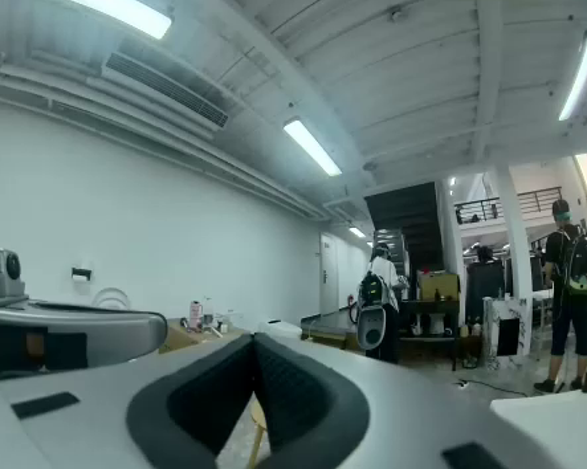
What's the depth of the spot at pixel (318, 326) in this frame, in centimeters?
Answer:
360 centimeters.
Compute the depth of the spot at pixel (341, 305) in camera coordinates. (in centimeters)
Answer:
573 centimeters.
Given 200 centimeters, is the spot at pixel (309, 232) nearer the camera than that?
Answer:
No.
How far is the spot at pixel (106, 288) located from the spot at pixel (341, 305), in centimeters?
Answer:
566 centimeters.
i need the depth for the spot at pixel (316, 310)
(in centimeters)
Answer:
442 centimeters.
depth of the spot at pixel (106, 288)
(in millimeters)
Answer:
1163 millimeters.
